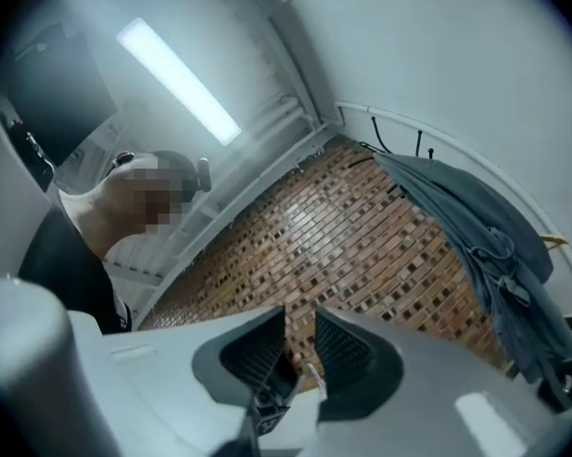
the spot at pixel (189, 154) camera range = 138.0 cm
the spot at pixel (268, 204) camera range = 147.4 cm
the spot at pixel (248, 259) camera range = 131.0 cm
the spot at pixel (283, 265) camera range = 111.7 cm
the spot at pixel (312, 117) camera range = 145.2 cm
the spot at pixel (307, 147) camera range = 157.1 cm
